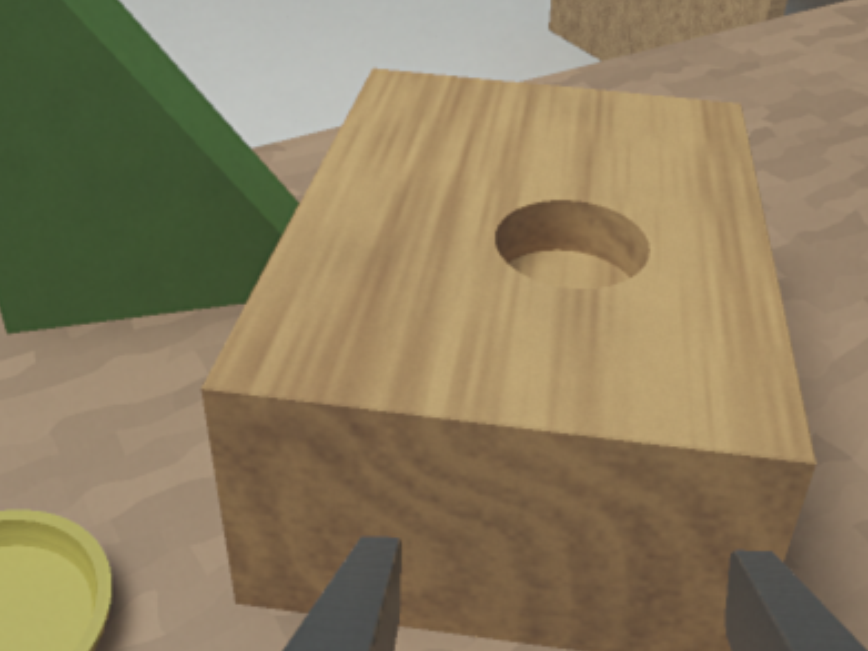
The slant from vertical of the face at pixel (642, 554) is 0°.
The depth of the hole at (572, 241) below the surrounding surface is 0.6 inches.
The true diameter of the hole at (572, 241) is 1.5 inches.
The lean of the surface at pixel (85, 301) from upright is 0°.
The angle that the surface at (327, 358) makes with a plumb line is 90°.
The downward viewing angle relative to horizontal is 40°.
